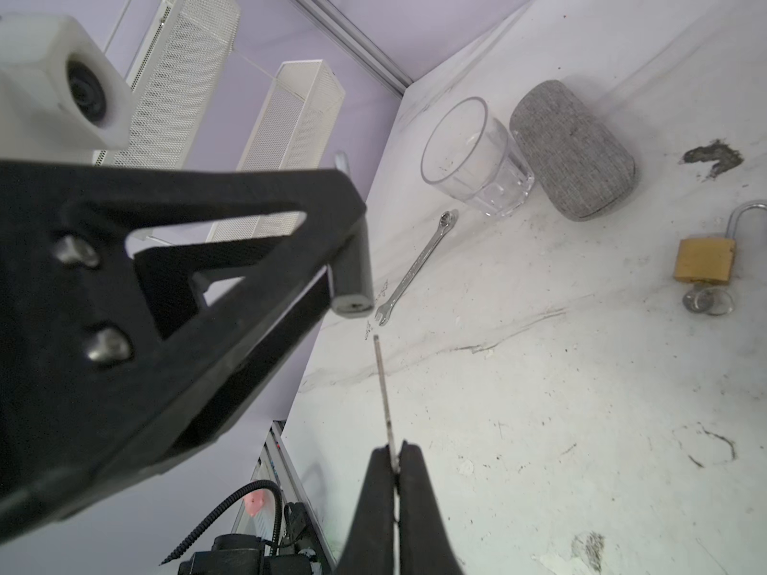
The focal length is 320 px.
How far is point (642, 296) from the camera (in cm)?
21.8
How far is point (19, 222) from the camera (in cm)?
6.4
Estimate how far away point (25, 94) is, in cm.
9.6
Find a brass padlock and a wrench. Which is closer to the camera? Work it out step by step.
Brass padlock: at (703, 264), depth ~ 19.0 cm
Wrench: at (448, 220), depth ~ 40.8 cm
Comparison: 19.0 < 40.8
Answer: brass padlock
